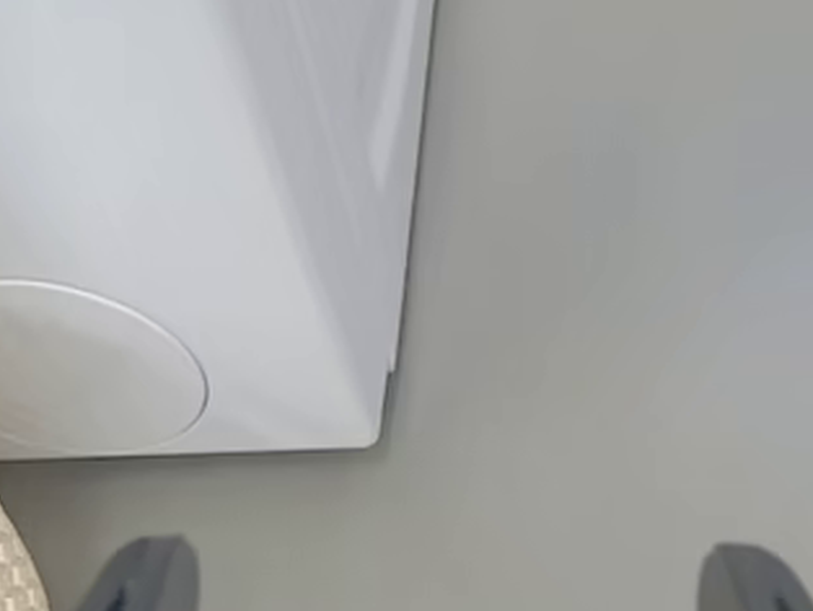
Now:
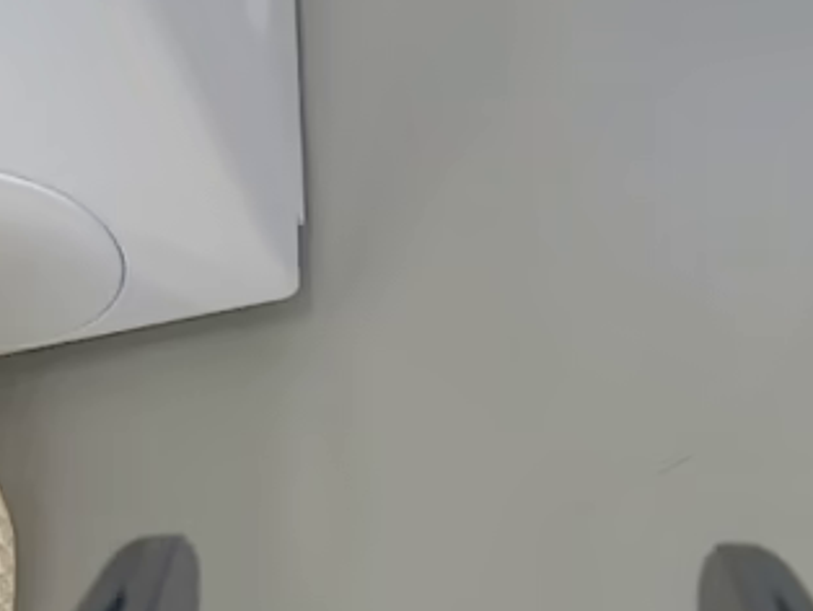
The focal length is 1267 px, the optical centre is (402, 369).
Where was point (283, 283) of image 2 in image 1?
[363, 431]
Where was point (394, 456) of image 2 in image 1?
out of view
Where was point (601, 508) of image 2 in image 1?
out of view
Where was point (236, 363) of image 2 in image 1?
[301, 504]
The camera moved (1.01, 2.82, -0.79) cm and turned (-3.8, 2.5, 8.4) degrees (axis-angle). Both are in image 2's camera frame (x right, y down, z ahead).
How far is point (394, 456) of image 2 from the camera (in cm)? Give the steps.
Match in image 1: out of view, so can't triangulate
Depth by eye ~ 45.2 cm
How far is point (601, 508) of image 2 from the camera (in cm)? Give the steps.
Match in image 1: out of view, so can't triangulate
Depth by eye ~ 42.5 cm
